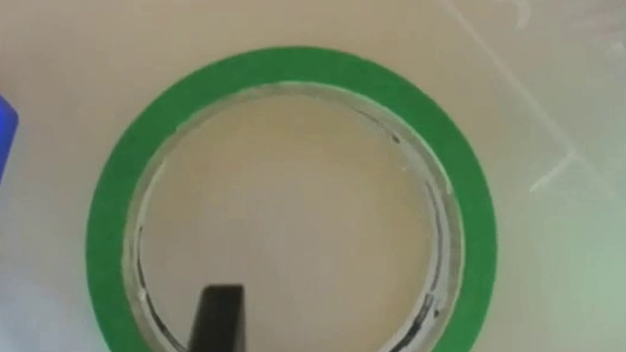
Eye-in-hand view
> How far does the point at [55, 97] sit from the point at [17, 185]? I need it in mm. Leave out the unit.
26
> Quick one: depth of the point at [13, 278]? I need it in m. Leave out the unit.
0.237
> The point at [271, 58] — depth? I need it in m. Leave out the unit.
0.211
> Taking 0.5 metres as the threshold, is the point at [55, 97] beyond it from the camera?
No.
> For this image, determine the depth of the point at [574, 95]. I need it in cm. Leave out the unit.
23.9
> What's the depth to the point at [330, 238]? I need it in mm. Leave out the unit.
240
